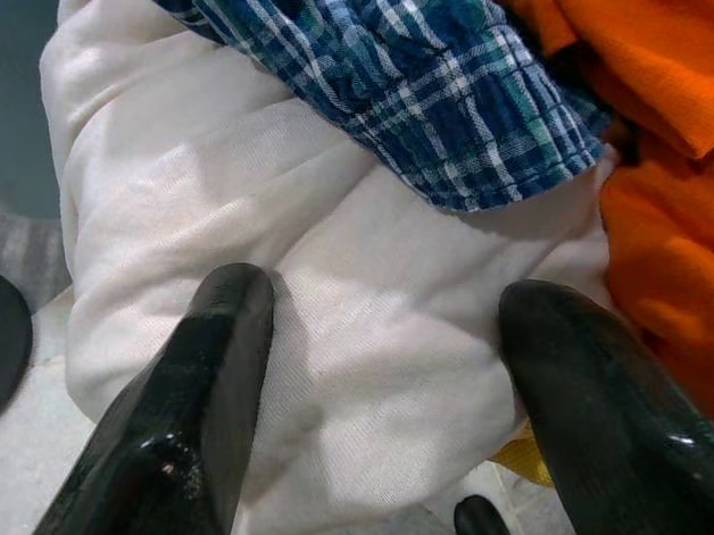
estimated depth of the spot at (449,432) ... 9.3 centimeters.
3D distance between the spot at (401,127) and the plaid shirt @ (411,85) ... 0.8 centimeters.
the plaid shirt @ (411,85) observed depth ... 8.2 centimeters.
depth at the spot at (223,214) ... 10.5 centimeters.
the spot at (267,442) depth ... 8.9 centimeters.
the spot at (302,270) z distance from camera ... 10.8 centimeters.
